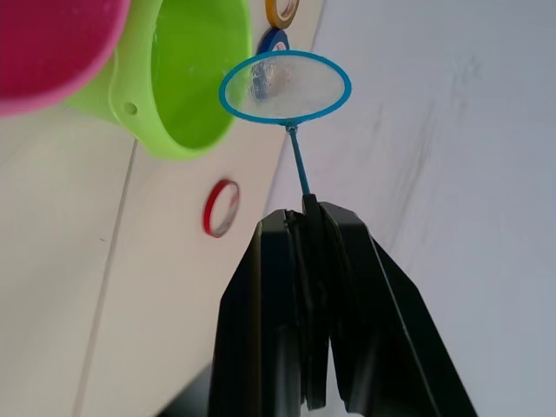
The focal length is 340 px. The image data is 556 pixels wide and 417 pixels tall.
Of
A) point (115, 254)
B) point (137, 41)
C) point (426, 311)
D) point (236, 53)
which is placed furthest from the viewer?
point (115, 254)

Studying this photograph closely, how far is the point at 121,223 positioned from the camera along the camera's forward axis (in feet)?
1.039

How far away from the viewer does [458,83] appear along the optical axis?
0.589 metres

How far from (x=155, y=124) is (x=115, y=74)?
1.19 inches

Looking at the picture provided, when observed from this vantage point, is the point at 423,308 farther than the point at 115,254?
No

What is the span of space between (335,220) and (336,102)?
0.436ft

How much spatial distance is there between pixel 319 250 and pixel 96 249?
280 mm

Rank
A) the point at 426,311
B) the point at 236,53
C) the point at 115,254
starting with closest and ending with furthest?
the point at 426,311, the point at 236,53, the point at 115,254

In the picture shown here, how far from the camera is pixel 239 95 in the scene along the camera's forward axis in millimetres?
197

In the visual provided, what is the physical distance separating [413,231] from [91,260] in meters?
0.541

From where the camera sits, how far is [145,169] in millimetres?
325

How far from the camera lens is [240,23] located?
0.224 m

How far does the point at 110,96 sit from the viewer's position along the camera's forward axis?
167 millimetres

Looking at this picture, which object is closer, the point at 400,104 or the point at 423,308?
the point at 423,308

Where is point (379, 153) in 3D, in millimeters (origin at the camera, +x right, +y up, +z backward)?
(191, 100, -642)

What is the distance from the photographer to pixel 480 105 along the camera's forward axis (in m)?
0.582

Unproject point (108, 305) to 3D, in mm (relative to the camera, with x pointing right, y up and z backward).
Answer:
(-169, -99, -334)

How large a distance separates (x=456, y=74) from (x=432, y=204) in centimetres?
23.3

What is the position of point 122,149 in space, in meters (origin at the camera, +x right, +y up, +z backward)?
(-0.132, 0.048, -0.287)

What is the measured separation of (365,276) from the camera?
63 mm

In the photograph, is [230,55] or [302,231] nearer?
[302,231]

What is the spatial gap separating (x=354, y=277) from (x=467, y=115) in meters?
0.640

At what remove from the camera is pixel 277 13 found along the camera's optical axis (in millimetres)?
460
